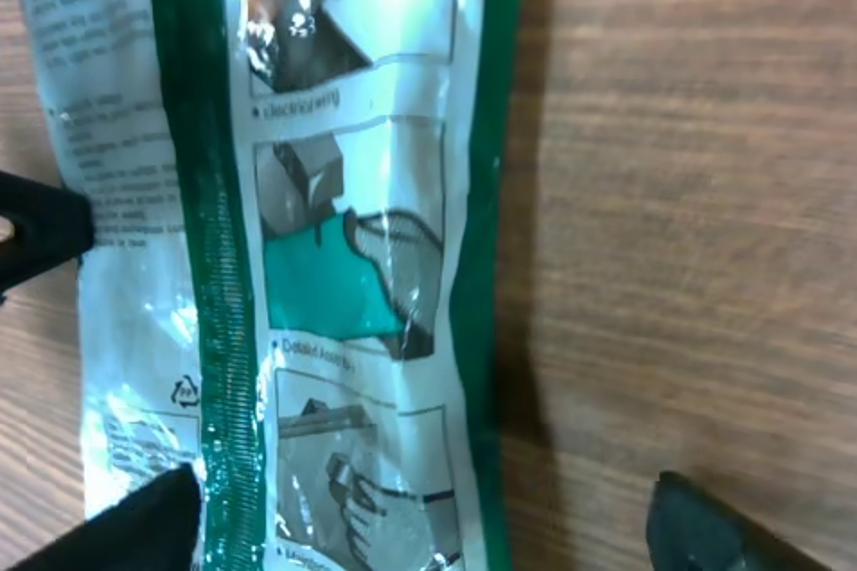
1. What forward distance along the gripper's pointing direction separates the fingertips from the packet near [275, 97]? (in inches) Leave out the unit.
1.4
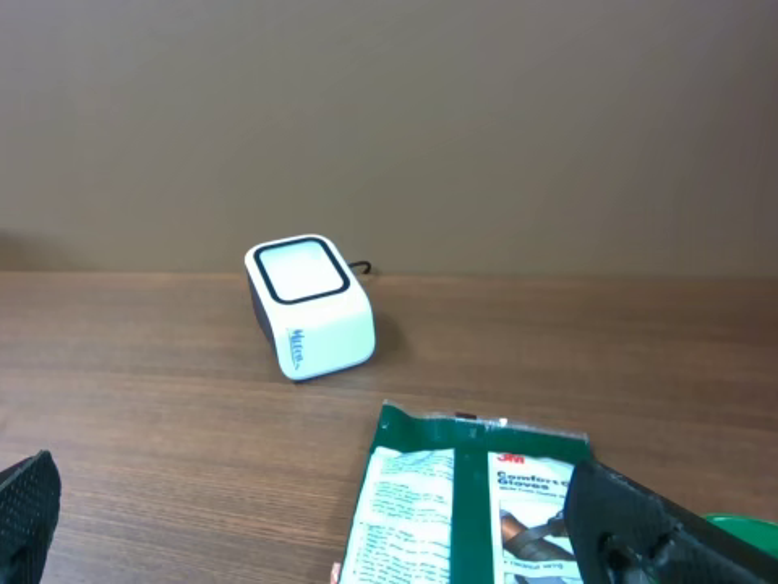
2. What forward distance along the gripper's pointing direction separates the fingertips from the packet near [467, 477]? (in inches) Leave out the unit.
6.3
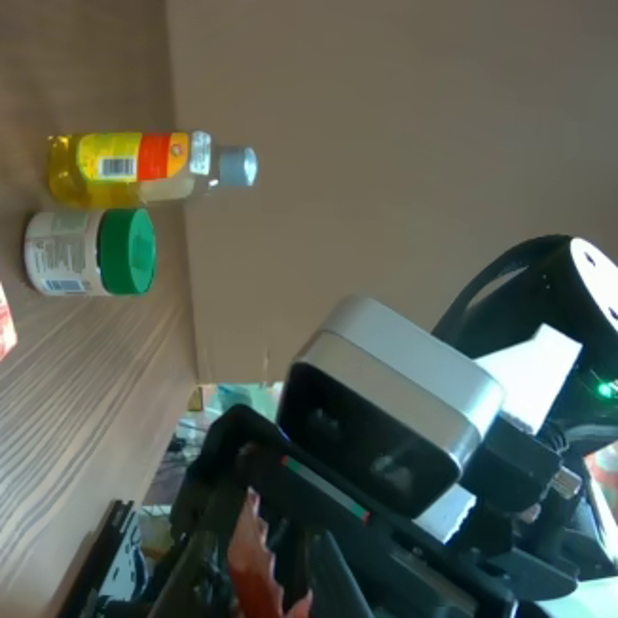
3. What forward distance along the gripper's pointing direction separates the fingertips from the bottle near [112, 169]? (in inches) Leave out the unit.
16.6
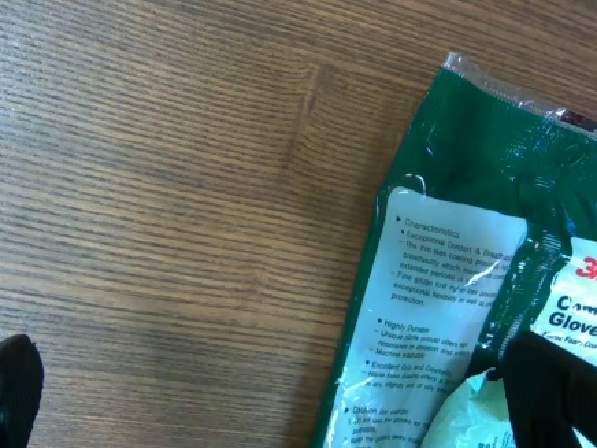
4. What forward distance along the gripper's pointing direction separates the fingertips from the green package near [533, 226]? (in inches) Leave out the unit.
2.6
